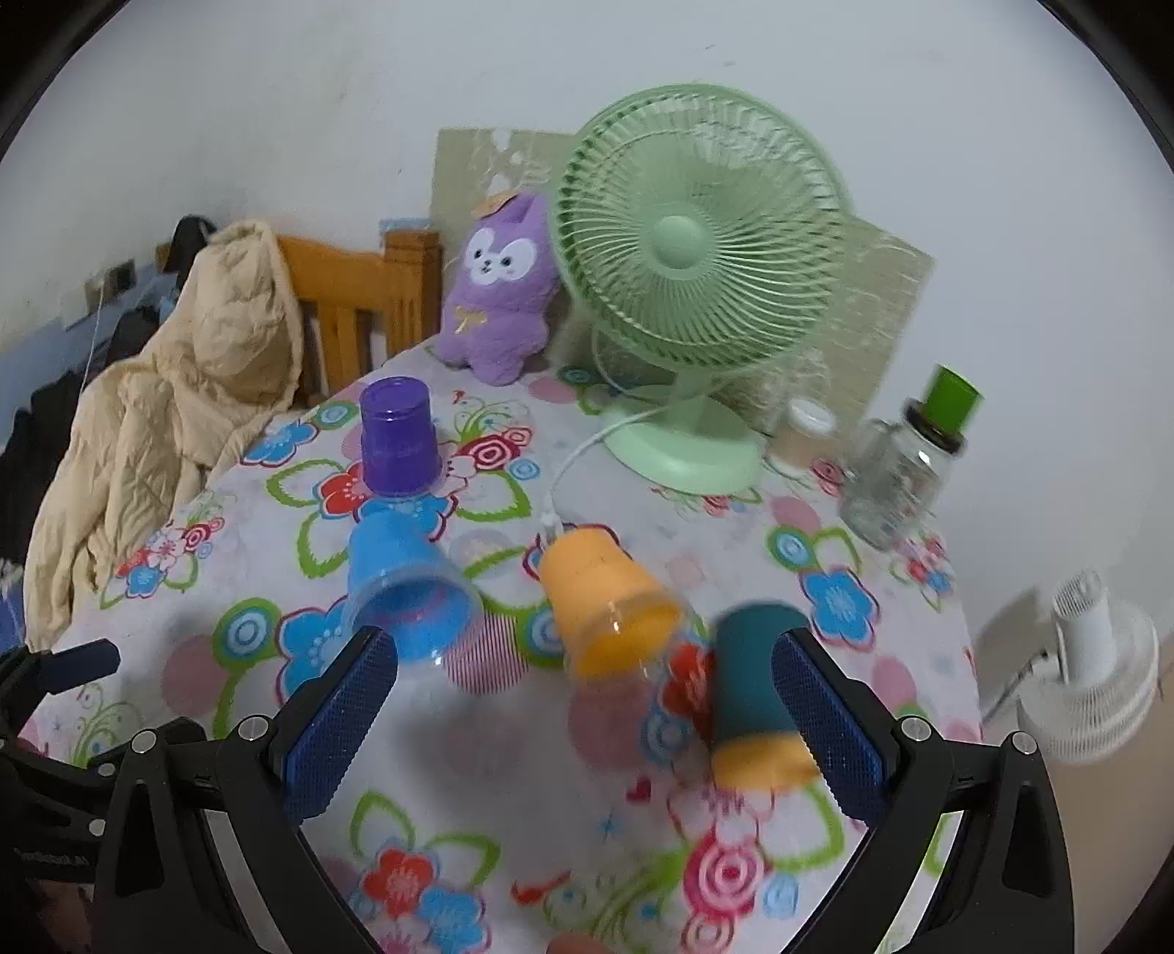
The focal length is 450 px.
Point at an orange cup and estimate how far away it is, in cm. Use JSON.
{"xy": [617, 621], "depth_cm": 22.4}
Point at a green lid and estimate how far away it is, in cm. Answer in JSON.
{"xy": [952, 398], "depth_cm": 29.4}
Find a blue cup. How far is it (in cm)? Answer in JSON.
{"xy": [422, 597], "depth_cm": 26.8}
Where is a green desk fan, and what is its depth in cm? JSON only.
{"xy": [698, 216], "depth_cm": 22.8}
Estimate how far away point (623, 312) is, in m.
0.300
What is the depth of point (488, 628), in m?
0.270
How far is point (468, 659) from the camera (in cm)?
25.1
